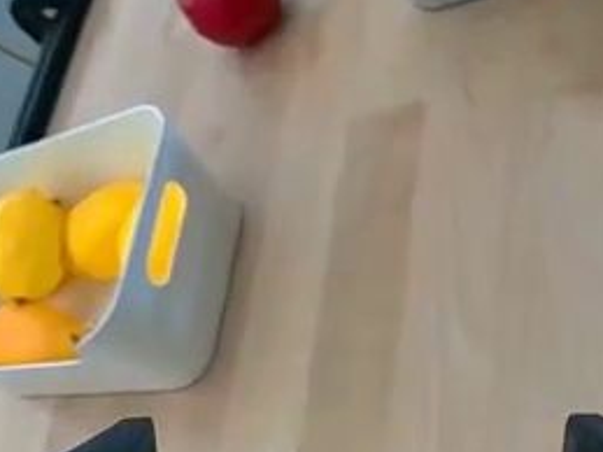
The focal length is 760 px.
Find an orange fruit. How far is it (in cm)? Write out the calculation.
Position in the image: (31, 332)
Edge pixels: (31, 304), (31, 362)
Size in pixels = 362 − 304 = 58 px
True size ≈ 3.5 cm
Distance = focal length × true size ÷ size in pixels = 760 × 3.5 ÷ 58 = 45.9 cm
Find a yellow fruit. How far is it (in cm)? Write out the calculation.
Position in the image: (19, 243)
Edge pixels: (25, 189), (25, 299)
Size in pixels = 299 − 189 = 110 px
True size ≈ 6.5 cm
Distance = focal length × true size ÷ size in pixels = 760 × 6.5 ÷ 110 = 44.9 cm
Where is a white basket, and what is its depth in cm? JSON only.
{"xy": [154, 322], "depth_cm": 37.4}
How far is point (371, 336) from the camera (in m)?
0.363
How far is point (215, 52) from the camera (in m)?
0.531
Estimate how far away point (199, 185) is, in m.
0.410
